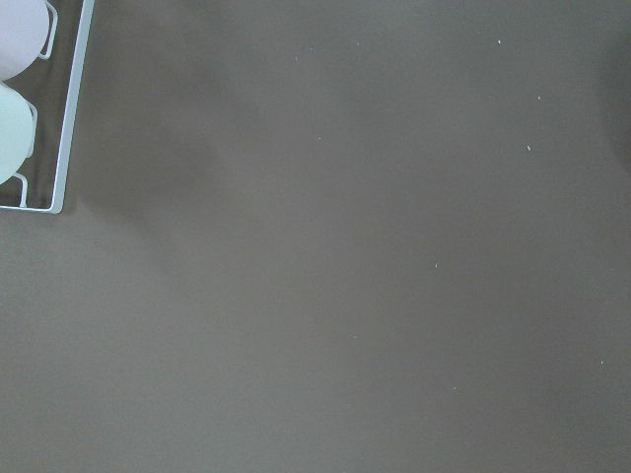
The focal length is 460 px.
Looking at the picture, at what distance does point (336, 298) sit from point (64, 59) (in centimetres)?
30.7

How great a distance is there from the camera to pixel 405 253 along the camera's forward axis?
0.380 meters

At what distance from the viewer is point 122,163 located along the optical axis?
38.4 centimetres

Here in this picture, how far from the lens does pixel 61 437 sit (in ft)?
1.189

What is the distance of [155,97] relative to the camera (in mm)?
390

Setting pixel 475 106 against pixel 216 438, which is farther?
pixel 475 106

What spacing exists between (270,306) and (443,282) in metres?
0.143

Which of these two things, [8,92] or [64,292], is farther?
[64,292]

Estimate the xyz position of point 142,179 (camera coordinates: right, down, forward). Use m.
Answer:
(-0.145, -0.050, 0.383)

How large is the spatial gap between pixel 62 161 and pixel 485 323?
373 mm

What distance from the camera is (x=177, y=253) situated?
378 mm

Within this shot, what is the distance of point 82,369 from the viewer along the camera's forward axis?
367 mm

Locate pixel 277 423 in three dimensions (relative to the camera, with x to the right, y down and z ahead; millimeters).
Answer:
(-31, 147, 366)

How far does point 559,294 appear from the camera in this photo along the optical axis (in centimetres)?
37.9

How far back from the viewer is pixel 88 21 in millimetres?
394

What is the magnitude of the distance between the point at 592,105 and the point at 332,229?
24.9cm

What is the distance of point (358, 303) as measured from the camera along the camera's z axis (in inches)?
14.80

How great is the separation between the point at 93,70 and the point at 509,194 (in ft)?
1.211

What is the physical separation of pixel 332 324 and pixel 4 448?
0.278 metres

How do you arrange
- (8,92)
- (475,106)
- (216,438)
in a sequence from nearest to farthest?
(8,92) < (216,438) < (475,106)

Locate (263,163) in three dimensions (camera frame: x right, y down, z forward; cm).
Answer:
(-4.4, -6.4, 38.6)

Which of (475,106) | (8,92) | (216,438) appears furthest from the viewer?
(475,106)
